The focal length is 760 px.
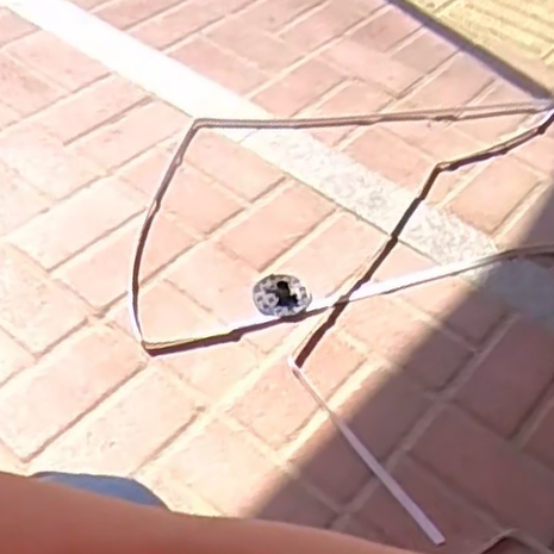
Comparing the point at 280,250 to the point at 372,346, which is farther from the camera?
the point at 280,250

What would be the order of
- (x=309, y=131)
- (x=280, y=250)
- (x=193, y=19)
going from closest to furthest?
(x=280, y=250) < (x=309, y=131) < (x=193, y=19)

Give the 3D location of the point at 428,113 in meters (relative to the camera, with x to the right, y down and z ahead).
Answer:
(0.249, -0.269, 1.261)

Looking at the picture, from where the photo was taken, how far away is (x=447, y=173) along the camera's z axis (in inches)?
45.92

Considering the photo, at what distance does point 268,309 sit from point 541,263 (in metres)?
0.393

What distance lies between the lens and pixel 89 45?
135.2 centimetres

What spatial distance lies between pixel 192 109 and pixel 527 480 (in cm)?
75.6

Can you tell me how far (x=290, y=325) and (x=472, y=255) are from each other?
0.947 ft

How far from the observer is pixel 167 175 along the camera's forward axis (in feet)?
3.765

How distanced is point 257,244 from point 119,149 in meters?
0.287

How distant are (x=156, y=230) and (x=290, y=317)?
0.783 ft

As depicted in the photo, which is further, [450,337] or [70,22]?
[70,22]

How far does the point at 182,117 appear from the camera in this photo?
48.08 inches

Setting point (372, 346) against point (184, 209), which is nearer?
point (372, 346)

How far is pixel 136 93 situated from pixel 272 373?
0.580m

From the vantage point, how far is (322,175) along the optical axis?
1.162 meters

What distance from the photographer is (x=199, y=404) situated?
36.19 inches

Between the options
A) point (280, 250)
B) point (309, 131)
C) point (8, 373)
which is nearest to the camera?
point (8, 373)

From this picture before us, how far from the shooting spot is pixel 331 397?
0.919m

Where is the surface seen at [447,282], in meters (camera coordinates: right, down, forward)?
(0.232, 0.008, 1.036)

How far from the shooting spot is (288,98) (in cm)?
127.1

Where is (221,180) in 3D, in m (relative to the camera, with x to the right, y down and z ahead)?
(-0.084, -0.145, 1.153)

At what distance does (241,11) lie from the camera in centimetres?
139.4
